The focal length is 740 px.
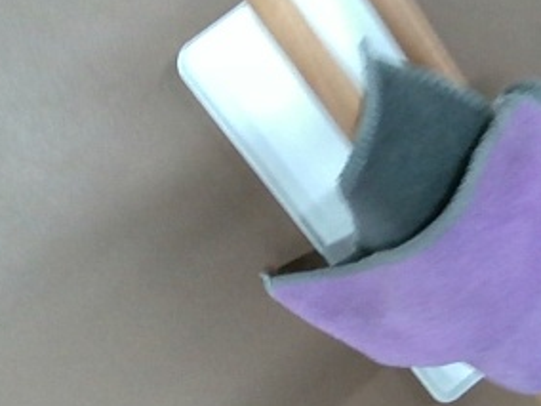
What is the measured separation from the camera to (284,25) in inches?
9.64

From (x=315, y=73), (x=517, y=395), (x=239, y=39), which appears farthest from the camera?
(x=517, y=395)

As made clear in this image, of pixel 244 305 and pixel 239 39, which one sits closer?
pixel 239 39

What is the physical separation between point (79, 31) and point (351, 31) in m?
0.129

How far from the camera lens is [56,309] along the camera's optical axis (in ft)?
1.253

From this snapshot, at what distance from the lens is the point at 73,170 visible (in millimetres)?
372

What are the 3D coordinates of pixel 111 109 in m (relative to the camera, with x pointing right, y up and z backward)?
(-0.074, 0.045, -0.369)

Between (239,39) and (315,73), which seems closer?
(315,73)

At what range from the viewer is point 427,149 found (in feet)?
0.857

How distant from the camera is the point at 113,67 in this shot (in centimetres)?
36.6

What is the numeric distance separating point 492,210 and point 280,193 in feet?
0.466

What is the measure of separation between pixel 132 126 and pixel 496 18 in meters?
0.197

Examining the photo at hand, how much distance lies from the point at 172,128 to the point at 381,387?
18.1 centimetres

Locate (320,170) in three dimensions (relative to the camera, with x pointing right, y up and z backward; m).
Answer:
(0.026, 0.016, -0.376)

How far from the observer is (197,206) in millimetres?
381

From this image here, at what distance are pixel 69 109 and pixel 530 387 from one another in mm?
244

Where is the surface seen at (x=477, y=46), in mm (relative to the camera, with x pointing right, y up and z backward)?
(111, 84, -385)

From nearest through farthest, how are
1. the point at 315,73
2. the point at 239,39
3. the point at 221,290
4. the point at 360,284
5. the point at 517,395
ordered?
the point at 315,73
the point at 360,284
the point at 239,39
the point at 221,290
the point at 517,395

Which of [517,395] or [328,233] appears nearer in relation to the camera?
[328,233]

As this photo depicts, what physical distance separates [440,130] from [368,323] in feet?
0.265

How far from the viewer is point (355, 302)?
0.284 metres

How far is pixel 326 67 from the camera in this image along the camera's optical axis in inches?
9.77

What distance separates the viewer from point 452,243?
0.838 feet
